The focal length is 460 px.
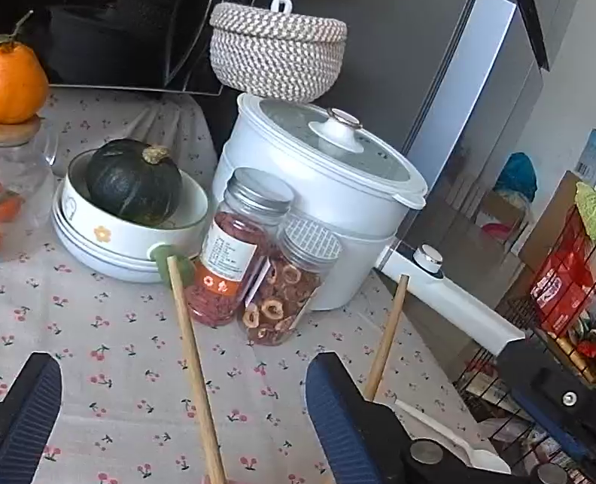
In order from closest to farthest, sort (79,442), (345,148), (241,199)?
(79,442) < (241,199) < (345,148)

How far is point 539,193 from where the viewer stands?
271.6cm

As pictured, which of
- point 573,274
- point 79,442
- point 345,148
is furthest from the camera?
point 573,274

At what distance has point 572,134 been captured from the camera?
2597 millimetres

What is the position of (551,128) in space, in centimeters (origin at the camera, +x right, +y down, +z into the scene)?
(172.5, -71.9, 266.9)

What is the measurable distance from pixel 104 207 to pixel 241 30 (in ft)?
0.821

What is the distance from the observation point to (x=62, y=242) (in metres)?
0.427

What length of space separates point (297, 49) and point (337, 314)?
0.316m

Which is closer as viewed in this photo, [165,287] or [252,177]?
[252,177]

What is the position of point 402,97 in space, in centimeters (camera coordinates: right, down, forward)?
(18.2, -23.4, 73.0)

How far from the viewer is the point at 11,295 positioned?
1.129ft

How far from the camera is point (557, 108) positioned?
2.632 metres

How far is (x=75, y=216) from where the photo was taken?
0.394 metres

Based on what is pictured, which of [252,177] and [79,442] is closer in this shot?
[79,442]

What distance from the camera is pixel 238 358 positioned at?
0.428m

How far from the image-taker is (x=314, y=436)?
0.390 metres

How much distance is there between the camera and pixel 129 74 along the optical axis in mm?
559

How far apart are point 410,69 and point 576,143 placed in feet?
8.334

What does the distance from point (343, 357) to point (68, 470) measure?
321mm

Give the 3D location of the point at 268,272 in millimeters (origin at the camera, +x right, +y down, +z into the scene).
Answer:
(-28, 28, 432)

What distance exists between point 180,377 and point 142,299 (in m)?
0.097

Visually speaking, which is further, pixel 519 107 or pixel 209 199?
pixel 519 107

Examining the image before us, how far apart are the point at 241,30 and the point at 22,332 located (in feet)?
1.270
